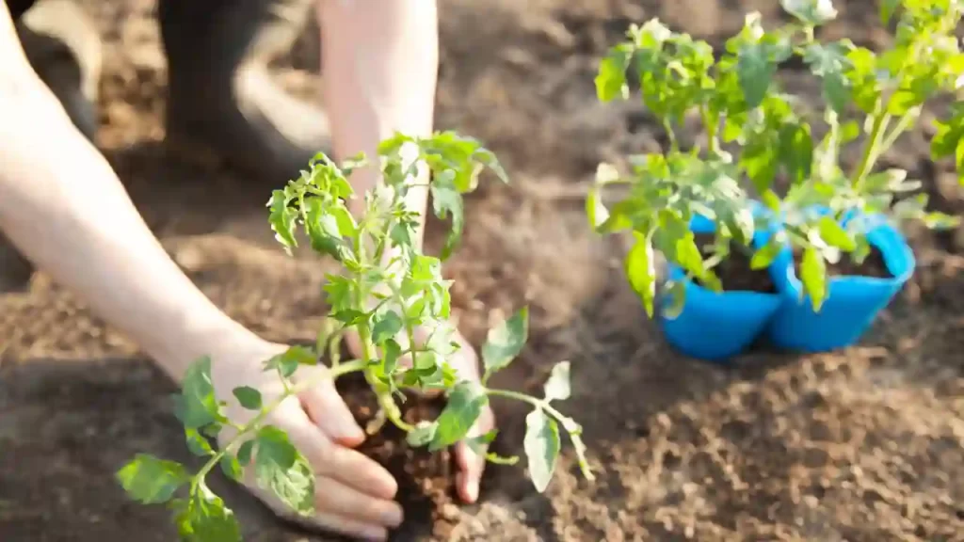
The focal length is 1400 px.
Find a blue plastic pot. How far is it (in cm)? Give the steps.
Position in the image: (717, 312)
Endpoints: (698, 357), (758, 208)
Span in pixels = √((758 − 698)² + (357 − 208)²) = 161 px
Actual span ≈ 11.0 cm
Distance = focal length × actual span ÷ span in pixels = 1400 × 11.0 ÷ 161 = 95.7 cm
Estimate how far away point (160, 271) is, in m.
0.862
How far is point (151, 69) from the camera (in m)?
1.266
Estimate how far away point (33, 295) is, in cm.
104.9
